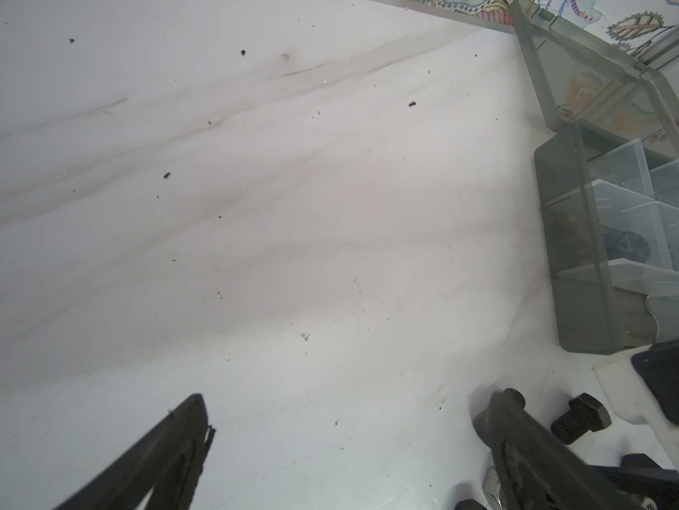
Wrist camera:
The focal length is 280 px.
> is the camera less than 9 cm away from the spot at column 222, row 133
nope
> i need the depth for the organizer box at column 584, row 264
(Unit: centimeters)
22.8 cm, roughly.
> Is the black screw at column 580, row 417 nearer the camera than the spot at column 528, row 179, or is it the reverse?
The black screw at column 580, row 417, by the look of it.
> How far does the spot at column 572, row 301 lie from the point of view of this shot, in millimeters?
Estimated at 235 mm.
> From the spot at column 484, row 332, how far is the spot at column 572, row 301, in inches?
roughly 3.3 in
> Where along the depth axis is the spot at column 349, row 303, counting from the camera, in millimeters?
I'd estimate 196 mm.
